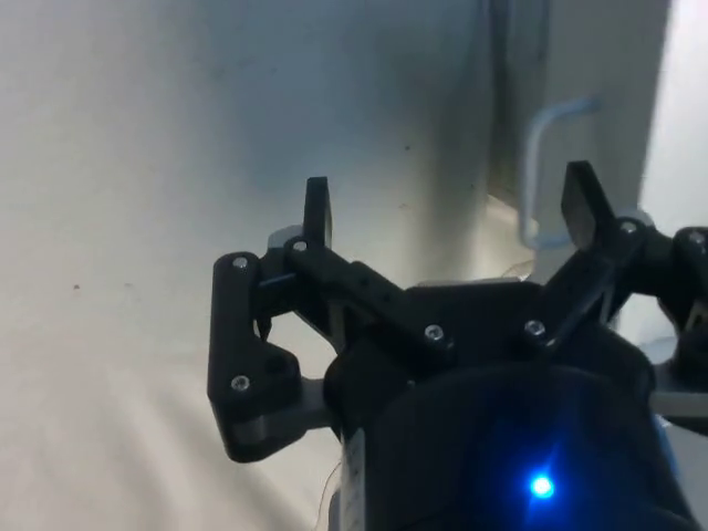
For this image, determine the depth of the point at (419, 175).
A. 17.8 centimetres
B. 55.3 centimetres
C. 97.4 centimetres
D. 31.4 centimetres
B.
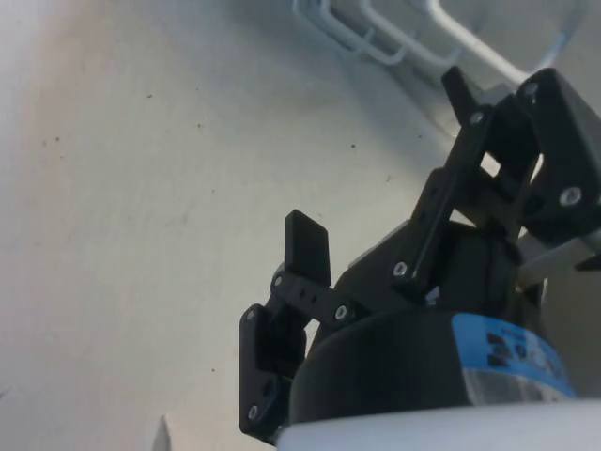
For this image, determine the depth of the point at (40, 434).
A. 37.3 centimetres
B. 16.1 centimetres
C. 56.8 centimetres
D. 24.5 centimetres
C.
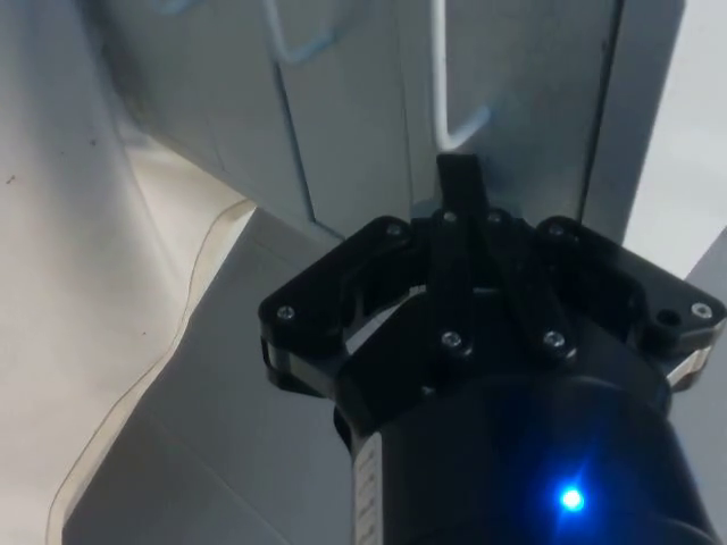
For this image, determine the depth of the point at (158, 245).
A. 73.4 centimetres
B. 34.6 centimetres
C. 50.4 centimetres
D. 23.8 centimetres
C.
